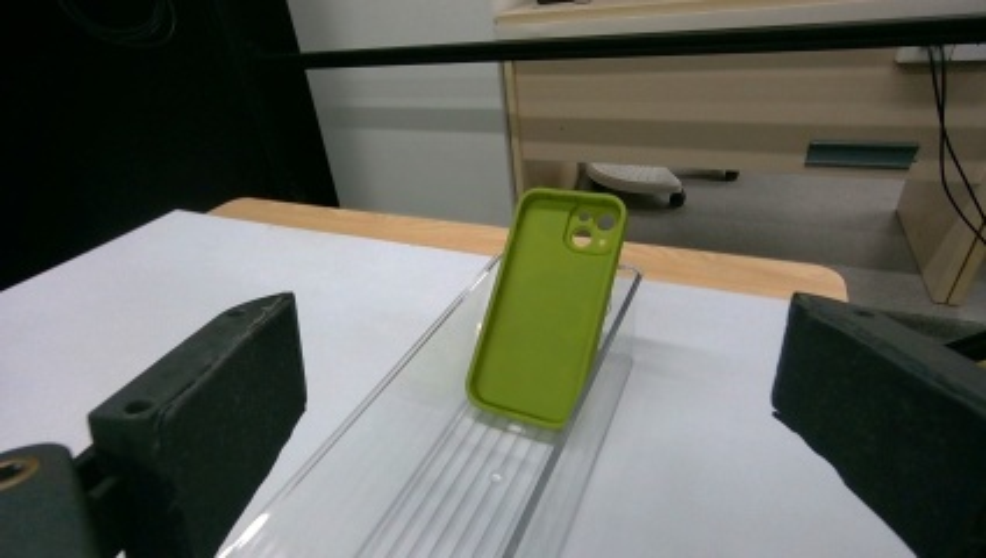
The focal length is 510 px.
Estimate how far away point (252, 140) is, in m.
1.607
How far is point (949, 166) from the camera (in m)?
1.131
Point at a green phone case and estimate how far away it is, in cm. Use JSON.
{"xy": [545, 312], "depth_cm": 32.7}
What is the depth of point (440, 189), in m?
1.793
